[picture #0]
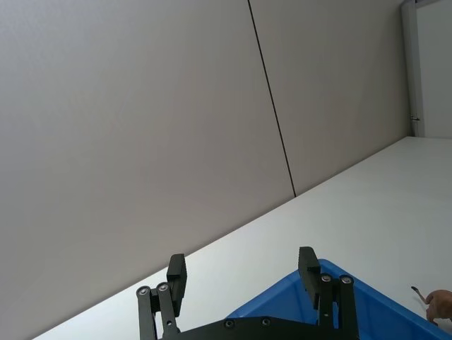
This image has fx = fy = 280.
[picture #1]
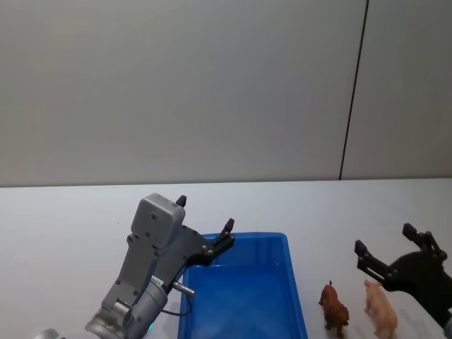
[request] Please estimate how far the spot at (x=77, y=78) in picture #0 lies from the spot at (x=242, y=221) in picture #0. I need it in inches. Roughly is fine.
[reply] 16 inches
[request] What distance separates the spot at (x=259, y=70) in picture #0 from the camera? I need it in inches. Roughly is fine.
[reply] 22 inches
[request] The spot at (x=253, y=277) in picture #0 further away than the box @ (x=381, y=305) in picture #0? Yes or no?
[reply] Yes
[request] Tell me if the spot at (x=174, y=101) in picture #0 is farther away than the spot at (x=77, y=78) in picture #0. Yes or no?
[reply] Yes
